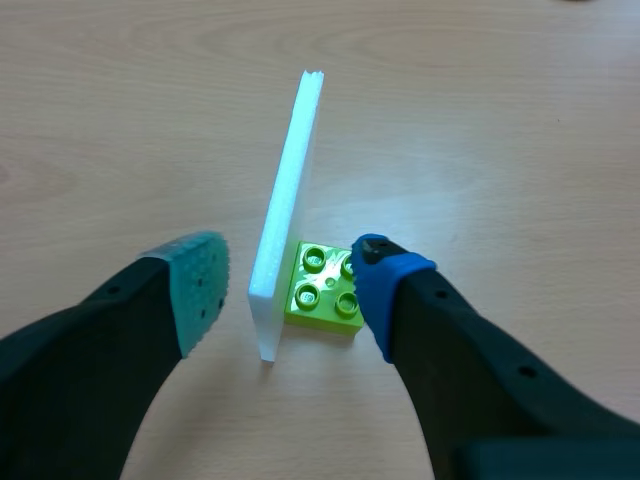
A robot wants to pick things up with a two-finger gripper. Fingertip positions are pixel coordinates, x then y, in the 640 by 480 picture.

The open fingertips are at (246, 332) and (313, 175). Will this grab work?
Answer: No

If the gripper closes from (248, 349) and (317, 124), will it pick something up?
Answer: Yes

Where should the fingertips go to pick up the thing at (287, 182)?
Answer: [[239, 214], [333, 233]]

